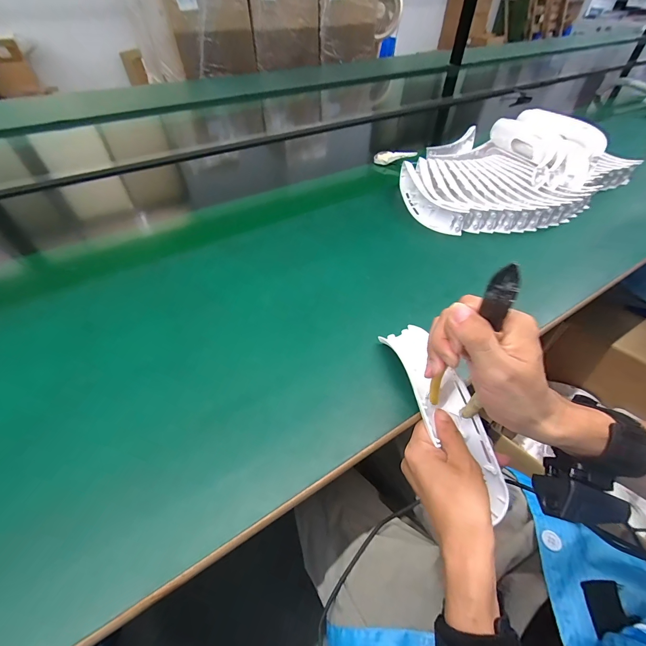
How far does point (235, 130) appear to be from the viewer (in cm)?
162.4

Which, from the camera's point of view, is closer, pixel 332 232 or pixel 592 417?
pixel 592 417

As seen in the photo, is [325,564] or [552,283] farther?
[552,283]

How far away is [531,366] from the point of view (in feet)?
0.690

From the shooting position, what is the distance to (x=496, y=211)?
1.613 ft

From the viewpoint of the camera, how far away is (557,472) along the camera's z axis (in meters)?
0.259

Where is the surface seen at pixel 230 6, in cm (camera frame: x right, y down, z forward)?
(-38.7, -131.9, 128.8)

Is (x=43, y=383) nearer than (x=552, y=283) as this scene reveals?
Yes

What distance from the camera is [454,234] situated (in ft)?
1.700

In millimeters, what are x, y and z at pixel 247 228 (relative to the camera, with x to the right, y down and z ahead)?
(-288, -361, 1175)

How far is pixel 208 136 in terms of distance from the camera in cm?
164.2

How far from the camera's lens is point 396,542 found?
0.402 metres

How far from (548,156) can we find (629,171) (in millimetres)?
192

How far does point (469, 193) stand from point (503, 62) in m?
1.897

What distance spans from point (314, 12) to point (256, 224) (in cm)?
108.9

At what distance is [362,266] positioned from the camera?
458mm

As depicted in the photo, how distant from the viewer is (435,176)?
0.553 meters

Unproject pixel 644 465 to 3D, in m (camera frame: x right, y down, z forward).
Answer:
(0.233, 0.103, 0.224)

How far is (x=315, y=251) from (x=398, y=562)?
0.429 meters

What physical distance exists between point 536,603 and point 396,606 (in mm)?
141

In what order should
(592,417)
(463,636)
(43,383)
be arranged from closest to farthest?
(463,636) < (592,417) < (43,383)

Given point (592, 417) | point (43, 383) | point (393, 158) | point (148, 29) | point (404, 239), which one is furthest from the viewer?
point (148, 29)

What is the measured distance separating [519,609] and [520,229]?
1.682ft
